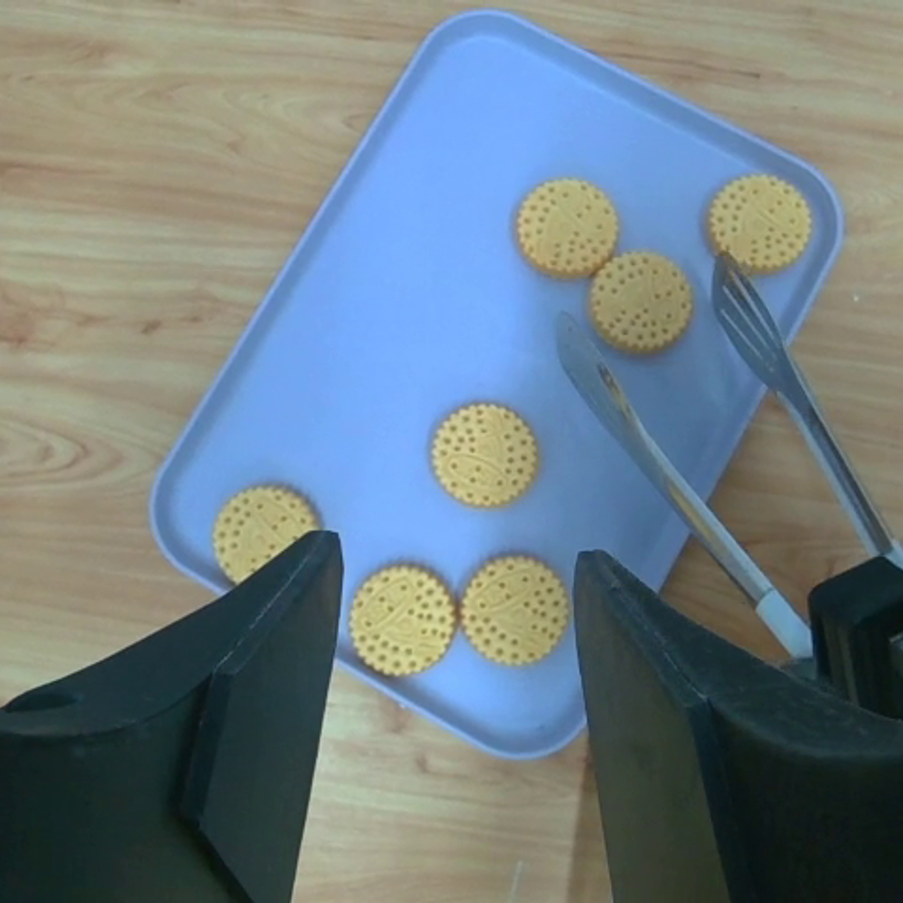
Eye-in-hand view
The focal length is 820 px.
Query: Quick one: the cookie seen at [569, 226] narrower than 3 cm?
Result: No
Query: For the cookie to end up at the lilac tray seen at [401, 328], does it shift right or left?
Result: Left
